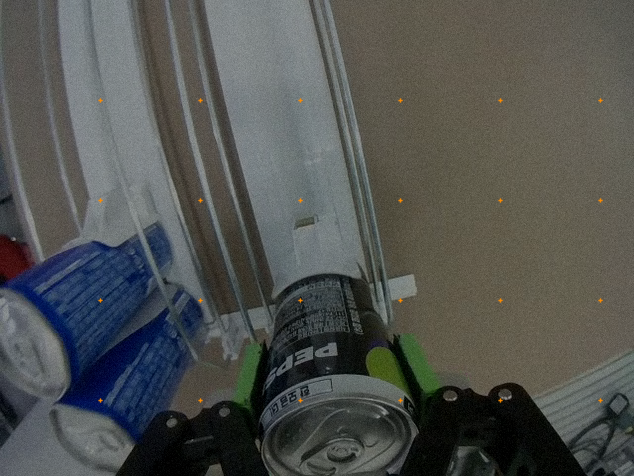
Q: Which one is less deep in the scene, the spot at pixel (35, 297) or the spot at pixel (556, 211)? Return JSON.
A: {"value": "spot at pixel (35, 297)"}
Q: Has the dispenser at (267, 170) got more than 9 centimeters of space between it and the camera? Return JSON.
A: {"value": true}
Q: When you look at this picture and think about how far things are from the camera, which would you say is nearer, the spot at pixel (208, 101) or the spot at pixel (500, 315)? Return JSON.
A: {"value": "spot at pixel (208, 101)"}
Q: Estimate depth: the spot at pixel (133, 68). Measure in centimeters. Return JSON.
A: {"value_cm": 19.3}
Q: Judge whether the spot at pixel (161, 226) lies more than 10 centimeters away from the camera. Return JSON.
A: {"value": true}
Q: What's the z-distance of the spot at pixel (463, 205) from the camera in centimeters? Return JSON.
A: {"value_cm": 24.0}
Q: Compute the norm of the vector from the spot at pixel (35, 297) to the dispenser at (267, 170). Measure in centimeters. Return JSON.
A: {"value_cm": 15.4}
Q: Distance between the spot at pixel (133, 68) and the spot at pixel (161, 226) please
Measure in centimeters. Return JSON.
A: {"value_cm": 11.1}
